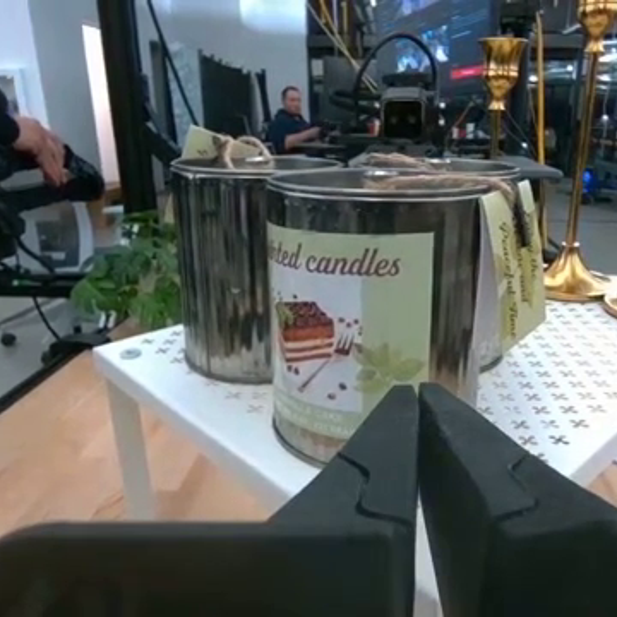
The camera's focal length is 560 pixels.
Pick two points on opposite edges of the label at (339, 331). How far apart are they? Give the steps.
True size: about 5.1 cm
Edges: (273, 331), (431, 331)
Apparent size = 431 - 273 = 158 px
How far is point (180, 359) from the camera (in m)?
0.26
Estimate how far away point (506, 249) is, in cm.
16.8
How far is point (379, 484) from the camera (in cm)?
6.6
